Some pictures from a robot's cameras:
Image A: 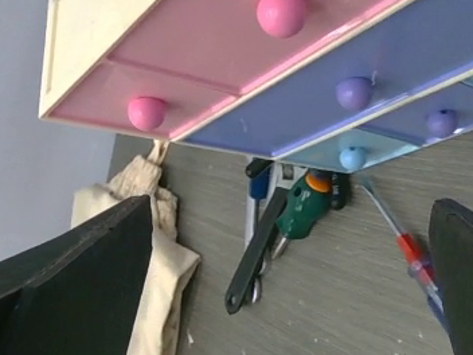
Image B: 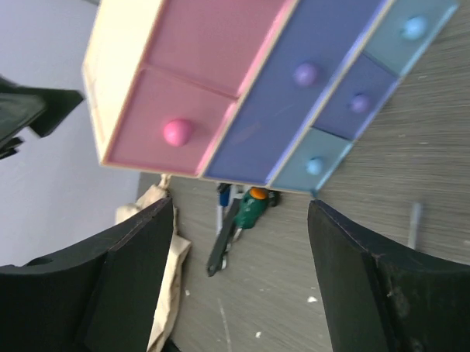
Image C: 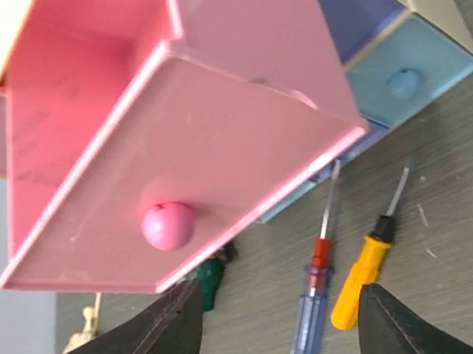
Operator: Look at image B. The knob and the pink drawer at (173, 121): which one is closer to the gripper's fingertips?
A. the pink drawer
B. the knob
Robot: A
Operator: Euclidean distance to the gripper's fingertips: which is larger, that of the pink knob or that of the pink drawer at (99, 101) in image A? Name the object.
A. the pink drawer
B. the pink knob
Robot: A
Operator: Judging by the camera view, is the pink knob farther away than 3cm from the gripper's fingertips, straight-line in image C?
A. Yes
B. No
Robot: A
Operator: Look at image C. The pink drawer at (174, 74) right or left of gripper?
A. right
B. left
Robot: B
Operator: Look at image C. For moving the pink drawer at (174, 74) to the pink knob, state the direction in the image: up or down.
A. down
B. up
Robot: A
